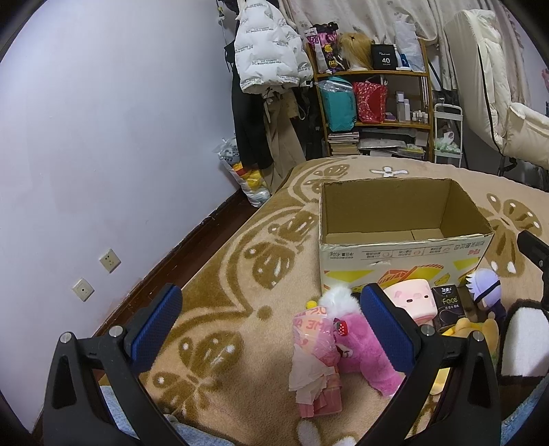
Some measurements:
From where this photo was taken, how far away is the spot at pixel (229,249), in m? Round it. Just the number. 0.43
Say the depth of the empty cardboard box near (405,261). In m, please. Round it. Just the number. 0.20
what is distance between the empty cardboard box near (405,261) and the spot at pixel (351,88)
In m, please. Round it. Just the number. 1.13
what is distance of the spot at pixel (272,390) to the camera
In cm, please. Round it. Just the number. 19
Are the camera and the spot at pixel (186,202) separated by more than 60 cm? Yes.
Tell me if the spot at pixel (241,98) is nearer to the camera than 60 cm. No.
